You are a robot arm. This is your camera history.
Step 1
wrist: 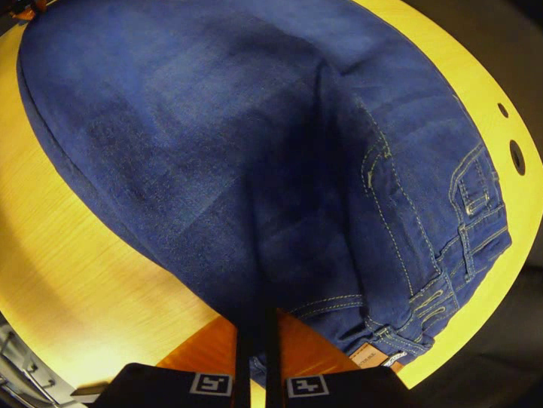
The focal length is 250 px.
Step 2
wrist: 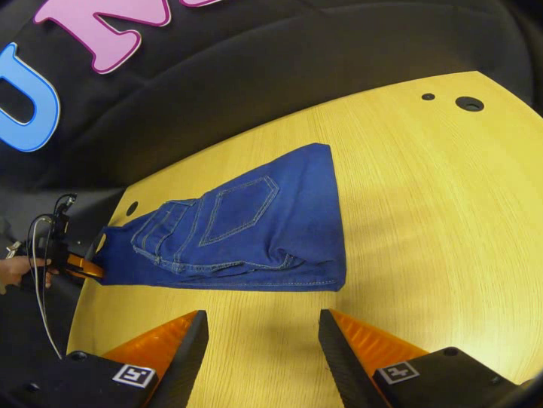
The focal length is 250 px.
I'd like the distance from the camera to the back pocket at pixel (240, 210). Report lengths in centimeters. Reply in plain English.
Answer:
Looks like 32.8 cm.
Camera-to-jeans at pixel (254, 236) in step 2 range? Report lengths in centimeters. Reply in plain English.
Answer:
About 28.3 cm from the camera.
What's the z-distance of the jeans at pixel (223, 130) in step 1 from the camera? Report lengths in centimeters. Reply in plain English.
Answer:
13.5 cm or so.
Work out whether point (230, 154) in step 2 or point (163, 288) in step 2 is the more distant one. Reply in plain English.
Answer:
It's point (230, 154) in step 2.
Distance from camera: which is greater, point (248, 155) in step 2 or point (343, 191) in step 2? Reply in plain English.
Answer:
Looks like point (248, 155) in step 2.
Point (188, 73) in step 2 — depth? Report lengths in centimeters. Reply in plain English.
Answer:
36.1 cm from the camera.
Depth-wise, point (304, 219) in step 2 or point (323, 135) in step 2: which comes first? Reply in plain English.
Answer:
Should be point (304, 219) in step 2.
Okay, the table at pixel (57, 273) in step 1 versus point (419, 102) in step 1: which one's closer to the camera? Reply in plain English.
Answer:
Should be the table at pixel (57, 273) in step 1.
